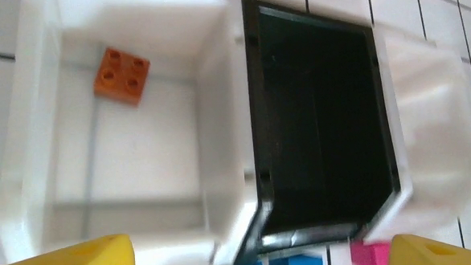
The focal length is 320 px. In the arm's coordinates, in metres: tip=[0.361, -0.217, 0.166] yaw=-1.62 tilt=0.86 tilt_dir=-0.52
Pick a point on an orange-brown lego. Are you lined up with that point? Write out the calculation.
Orange-brown lego: at (122, 74)
Spot straight below the gripper: (171, 238)
Offset right in the image: about -0.037 m
Offset up in the image: about 0.110 m
Image right, in the arm's axes = (cos(yaw), sin(yaw)) = (cos(-1.62), sin(-1.62)) = (-0.049, -0.999)
Image up, in the arm's axes = (-sin(yaw), cos(yaw)) = (0.999, -0.049)
Move = offset right * image right + offset up * image up = -0.037 * (-0.049, -0.999) + 0.110 * (0.999, -0.049) = (0.112, 0.032) m
New position = tip + move = (0.361, -0.217) + (0.112, 0.032) = (0.473, -0.185) m
Length of the move = sqrt(0.112^2 + 0.032^2) = 0.116 m
Lined up (within 0.02 m)? 0.116 >= 0.02, so no
